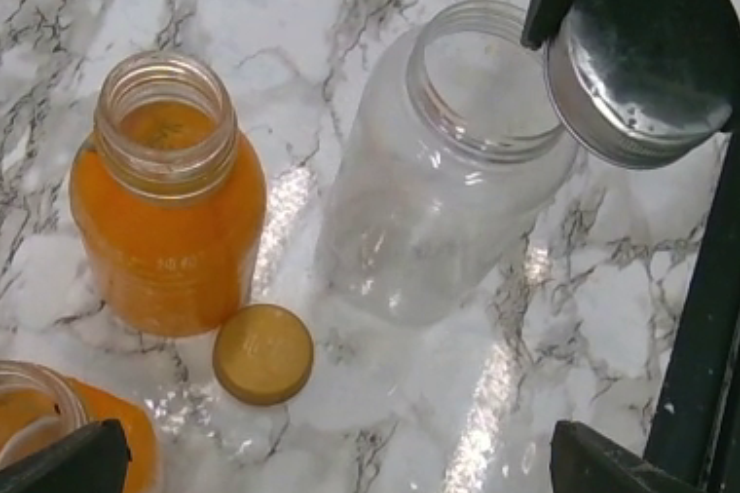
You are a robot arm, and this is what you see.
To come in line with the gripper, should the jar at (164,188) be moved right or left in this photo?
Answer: right
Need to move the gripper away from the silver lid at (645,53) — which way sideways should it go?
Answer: left
